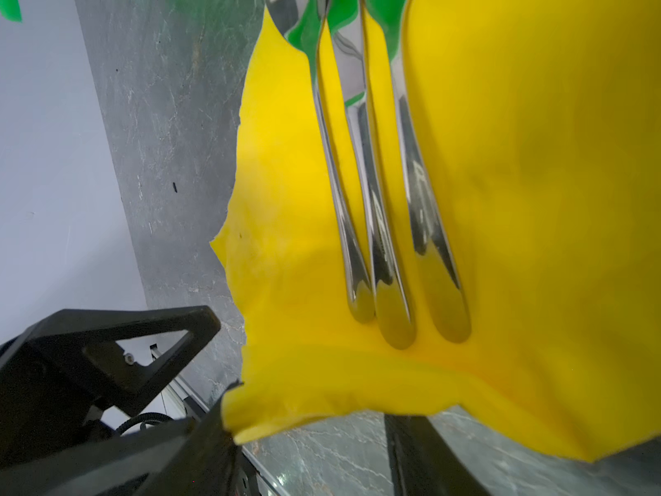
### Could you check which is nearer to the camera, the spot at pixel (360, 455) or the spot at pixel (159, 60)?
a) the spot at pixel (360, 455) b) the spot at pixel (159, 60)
a) the spot at pixel (360, 455)

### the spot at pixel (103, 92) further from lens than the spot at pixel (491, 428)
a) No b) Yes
b) Yes

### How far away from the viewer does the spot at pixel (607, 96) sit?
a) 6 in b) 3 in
b) 3 in

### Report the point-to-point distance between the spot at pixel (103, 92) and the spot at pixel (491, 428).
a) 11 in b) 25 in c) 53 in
b) 25 in

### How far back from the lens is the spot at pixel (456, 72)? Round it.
3 in.

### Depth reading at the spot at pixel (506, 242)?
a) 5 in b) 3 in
b) 3 in

